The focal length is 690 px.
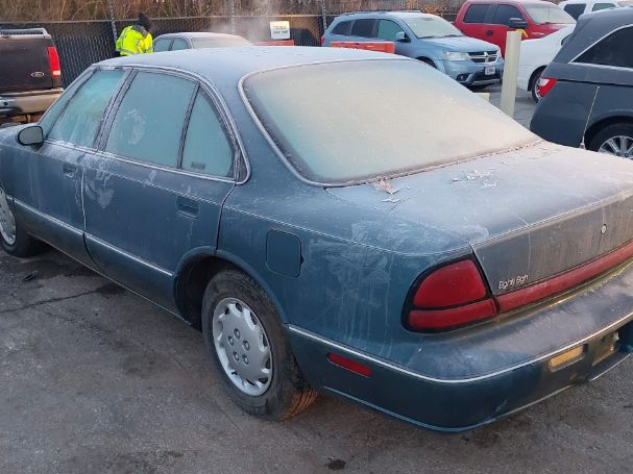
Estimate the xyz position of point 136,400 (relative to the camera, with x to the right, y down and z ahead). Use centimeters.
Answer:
(-89, 81, 341)

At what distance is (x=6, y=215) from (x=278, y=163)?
3.30m

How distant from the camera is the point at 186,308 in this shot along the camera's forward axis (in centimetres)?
353

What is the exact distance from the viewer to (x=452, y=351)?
7.84 ft

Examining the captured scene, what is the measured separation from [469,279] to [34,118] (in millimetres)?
8690

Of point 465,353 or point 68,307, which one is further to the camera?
point 68,307

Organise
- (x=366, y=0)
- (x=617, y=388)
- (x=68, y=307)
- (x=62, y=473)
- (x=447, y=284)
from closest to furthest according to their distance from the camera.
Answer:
1. (x=447, y=284)
2. (x=62, y=473)
3. (x=617, y=388)
4. (x=68, y=307)
5. (x=366, y=0)

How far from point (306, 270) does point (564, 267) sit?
39.0 inches

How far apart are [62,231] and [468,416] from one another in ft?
9.87

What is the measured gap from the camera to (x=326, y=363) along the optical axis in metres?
2.67

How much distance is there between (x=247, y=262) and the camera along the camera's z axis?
293cm

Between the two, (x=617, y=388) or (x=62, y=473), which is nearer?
(x=62, y=473)

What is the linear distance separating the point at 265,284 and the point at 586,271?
1.29 meters

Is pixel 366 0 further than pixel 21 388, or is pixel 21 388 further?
pixel 366 0

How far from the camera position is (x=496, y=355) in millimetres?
2398

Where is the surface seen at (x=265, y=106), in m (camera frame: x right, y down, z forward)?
(-0.23, -0.59, 3.15)

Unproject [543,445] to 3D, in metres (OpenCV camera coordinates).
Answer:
(0.98, 0.90, 2.98)

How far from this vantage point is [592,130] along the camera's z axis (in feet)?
22.6

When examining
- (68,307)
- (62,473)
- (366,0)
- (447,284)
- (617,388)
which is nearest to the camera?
(447,284)

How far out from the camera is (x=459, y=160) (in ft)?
10.4

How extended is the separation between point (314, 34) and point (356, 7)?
24.2ft

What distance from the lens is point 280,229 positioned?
2758mm

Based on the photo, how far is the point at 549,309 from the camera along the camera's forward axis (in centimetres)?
263
